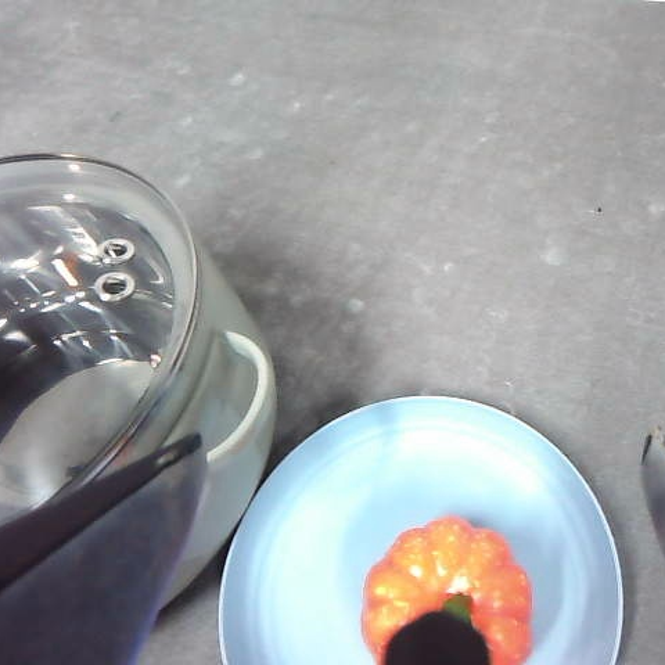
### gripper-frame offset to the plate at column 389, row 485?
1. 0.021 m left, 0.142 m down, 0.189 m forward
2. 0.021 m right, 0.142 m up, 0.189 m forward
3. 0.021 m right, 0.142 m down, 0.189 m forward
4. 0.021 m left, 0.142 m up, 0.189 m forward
1

